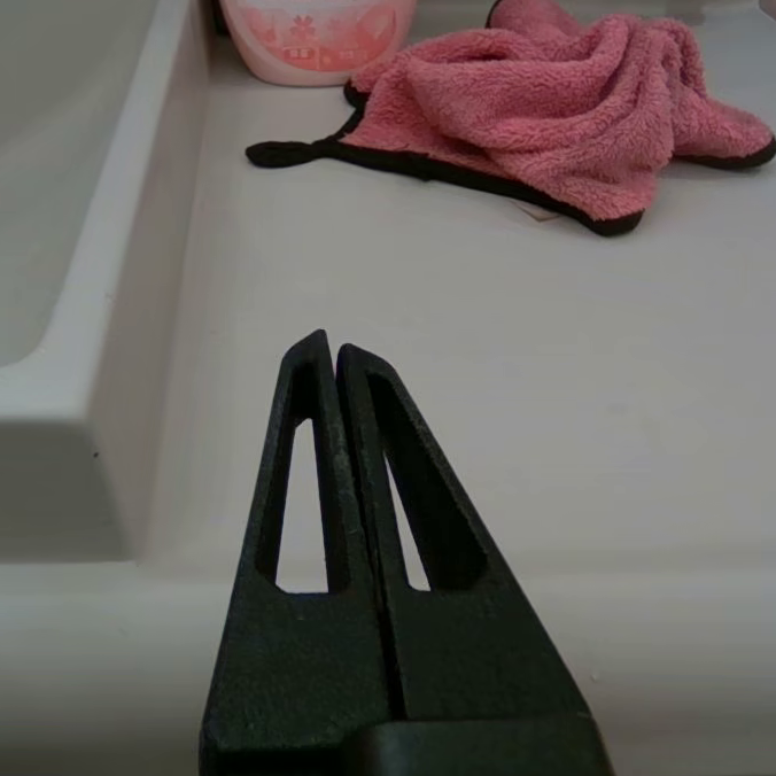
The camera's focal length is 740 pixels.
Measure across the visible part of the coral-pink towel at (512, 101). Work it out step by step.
Real span ≈ 19.7 cm
Edges: (362, 72), (775, 154)
Span in pixels = sqrt((775 - 362)^2 + (154 - 72)^2) = 421 px
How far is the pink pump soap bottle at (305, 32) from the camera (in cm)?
39.5
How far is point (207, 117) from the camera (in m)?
0.380
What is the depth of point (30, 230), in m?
0.358
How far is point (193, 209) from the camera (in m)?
0.319
